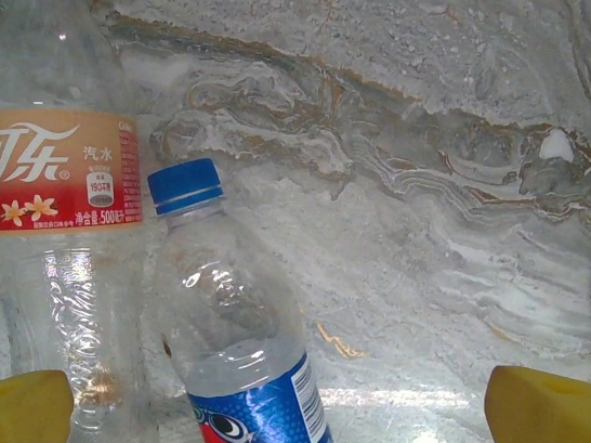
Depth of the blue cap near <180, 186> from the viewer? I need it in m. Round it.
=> 0.18 m
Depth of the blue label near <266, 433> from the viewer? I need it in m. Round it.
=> 0.17 m
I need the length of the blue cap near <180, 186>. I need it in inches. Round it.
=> 1 in
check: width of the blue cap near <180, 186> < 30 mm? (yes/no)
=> Yes
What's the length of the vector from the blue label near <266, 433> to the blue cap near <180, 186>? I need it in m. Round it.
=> 0.11 m
